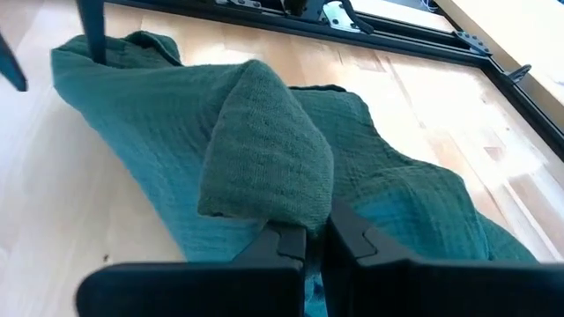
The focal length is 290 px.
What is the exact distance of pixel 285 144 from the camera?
97mm

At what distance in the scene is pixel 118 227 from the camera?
191 mm

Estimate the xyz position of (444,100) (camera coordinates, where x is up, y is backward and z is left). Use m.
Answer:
(0.086, -0.421, -0.240)

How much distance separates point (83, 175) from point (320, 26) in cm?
34.6

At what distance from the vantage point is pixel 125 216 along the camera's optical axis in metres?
0.197

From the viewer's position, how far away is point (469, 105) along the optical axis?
1.425 feet

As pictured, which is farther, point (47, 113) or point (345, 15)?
point (345, 15)

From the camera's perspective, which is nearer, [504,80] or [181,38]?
[181,38]

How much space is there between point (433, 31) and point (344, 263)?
585 mm

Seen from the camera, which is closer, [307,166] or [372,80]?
[307,166]

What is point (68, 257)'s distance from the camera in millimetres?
173

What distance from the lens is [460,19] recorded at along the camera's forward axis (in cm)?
63.3

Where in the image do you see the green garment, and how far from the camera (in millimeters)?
[281,216], 83 millimeters

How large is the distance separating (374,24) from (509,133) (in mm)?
265

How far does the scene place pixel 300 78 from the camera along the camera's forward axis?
0.350 meters

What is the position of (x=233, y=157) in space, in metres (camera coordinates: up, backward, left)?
(0.001, -0.095, 0.016)

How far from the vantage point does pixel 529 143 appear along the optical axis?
1.376 feet

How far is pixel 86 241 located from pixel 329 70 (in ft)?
1.052
